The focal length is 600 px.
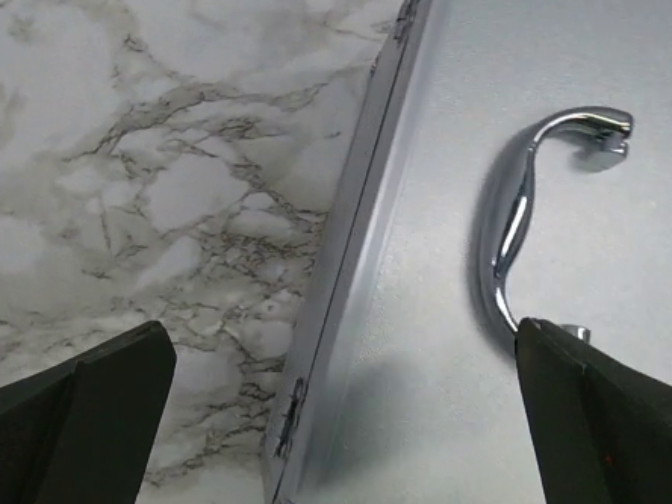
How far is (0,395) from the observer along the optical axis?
9.9 centimetres

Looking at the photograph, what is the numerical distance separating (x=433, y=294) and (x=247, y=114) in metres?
0.21

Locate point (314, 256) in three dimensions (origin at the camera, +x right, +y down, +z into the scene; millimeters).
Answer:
(-13, 3, 354)

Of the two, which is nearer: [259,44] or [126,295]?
[126,295]

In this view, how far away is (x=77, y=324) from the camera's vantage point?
32.9cm

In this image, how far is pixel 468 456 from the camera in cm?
19.0

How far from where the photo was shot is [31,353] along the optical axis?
323 mm

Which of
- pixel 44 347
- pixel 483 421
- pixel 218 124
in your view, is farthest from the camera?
pixel 218 124

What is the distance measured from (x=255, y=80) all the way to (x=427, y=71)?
7.17 inches

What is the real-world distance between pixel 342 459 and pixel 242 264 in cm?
18.2

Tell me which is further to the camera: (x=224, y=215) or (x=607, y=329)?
(x=224, y=215)

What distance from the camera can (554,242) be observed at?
0.21 metres

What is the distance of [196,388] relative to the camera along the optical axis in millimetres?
333

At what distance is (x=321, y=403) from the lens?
0.19 metres

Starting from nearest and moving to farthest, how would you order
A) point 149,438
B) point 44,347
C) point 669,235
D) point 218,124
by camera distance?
point 149,438 → point 669,235 → point 44,347 → point 218,124

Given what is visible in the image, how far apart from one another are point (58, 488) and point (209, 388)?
0.24 m

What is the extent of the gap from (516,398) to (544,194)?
72mm

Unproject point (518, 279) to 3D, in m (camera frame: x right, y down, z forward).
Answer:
(0.063, 0.009, 0.202)

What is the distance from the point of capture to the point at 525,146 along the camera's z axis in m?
0.20

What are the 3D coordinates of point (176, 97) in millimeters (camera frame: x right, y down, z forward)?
(-94, -91, 356)

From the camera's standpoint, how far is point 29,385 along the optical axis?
10.3cm

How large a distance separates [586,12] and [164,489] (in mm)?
306
